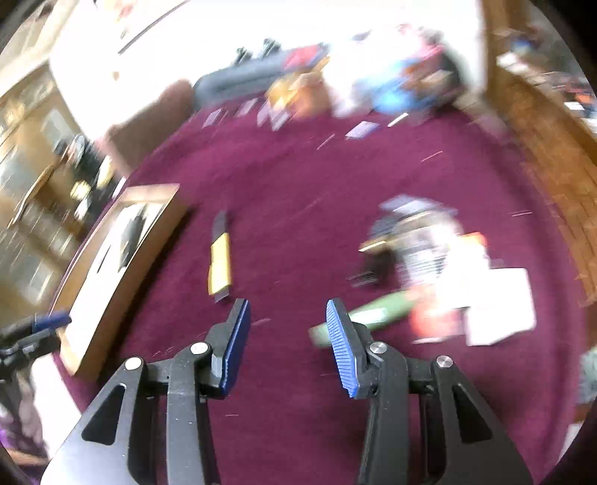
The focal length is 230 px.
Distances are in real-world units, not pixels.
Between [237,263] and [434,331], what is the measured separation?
0.197 m

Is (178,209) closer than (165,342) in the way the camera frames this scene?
No

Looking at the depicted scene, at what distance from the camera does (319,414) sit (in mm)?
131

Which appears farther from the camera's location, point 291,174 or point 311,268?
point 291,174

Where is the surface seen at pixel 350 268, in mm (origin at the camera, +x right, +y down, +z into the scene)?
(57, 21, 198)

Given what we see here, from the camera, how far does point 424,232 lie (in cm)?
18.0

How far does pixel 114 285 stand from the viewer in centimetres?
27.0

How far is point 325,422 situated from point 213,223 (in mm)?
255

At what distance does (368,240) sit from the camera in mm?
210

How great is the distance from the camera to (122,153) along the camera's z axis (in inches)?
42.33

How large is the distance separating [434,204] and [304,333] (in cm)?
19.1

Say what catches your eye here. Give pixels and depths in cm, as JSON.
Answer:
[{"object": "pen", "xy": [220, 267], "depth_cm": 23.9}]

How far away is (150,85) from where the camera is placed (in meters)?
1.477

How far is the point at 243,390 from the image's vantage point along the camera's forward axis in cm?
15.5

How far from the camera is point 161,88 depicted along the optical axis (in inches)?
46.74

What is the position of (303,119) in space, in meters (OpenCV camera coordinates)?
(0.034, -0.250, 0.409)

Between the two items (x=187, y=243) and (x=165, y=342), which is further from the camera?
(x=187, y=243)

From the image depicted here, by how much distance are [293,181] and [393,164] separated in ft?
0.444
